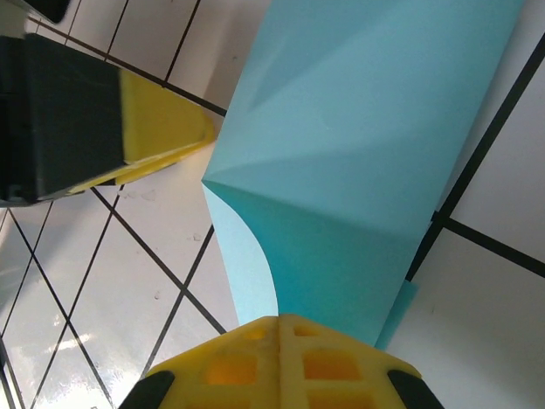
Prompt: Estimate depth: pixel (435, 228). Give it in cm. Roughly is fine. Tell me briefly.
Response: Along the camera's viewing axis, pixel (435, 228) is 13 centimetres out.

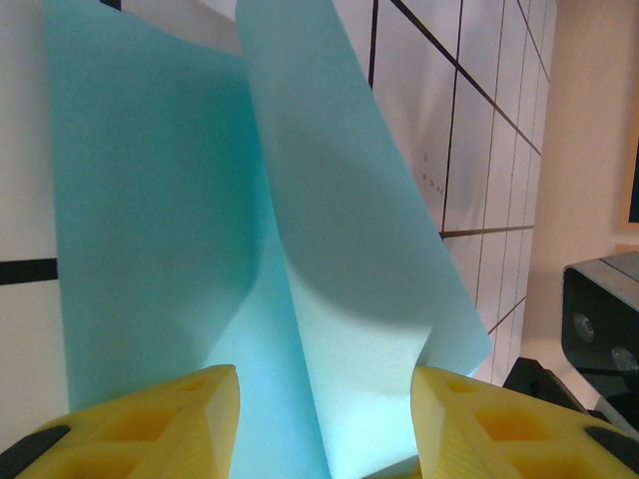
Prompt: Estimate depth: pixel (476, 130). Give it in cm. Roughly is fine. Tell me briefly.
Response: Along the camera's viewing axis, pixel (476, 130) is 28 centimetres out.

